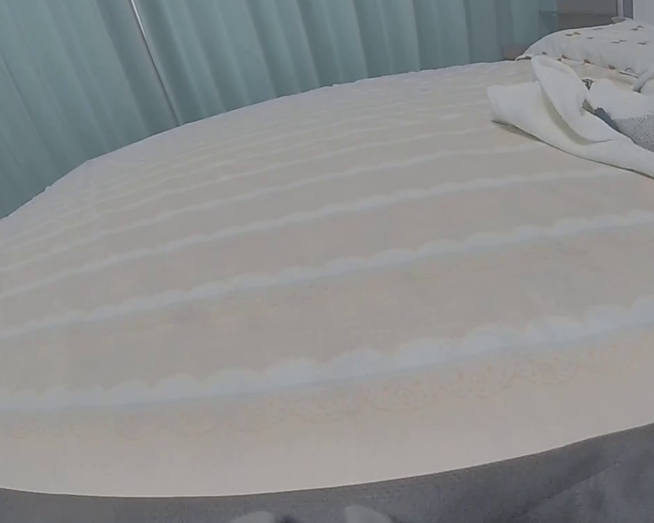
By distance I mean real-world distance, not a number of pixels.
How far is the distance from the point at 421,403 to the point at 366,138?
0.372 m

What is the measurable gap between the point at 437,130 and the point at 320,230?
250mm

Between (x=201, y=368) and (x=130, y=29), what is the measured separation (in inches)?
61.96

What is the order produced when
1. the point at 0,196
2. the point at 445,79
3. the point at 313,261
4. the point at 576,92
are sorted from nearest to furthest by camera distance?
the point at 313,261 < the point at 576,92 < the point at 445,79 < the point at 0,196

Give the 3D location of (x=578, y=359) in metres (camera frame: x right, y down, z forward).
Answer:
(0.102, 0.035, 0.124)

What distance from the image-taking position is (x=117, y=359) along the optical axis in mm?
179

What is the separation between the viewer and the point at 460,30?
127.8 centimetres

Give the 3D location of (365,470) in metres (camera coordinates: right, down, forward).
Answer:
(0.014, 0.068, 0.105)

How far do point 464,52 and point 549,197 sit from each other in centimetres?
140.5

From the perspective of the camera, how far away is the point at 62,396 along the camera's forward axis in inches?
6.35

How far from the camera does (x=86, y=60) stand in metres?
1.213

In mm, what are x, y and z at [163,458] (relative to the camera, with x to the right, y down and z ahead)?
(-66, 77, 120)

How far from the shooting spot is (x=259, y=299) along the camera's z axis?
19.9 centimetres

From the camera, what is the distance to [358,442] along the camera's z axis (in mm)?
114

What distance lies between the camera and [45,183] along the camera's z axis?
1.483 metres

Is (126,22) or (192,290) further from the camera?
(126,22)

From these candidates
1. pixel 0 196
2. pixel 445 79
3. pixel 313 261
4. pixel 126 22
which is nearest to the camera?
pixel 313 261

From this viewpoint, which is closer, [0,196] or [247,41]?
[247,41]

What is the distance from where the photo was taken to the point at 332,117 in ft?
1.942

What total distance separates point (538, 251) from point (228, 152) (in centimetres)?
48.5

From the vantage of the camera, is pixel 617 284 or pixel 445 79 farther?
pixel 445 79

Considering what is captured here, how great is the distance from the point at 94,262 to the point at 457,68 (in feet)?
3.356

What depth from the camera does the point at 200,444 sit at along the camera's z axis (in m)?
0.124
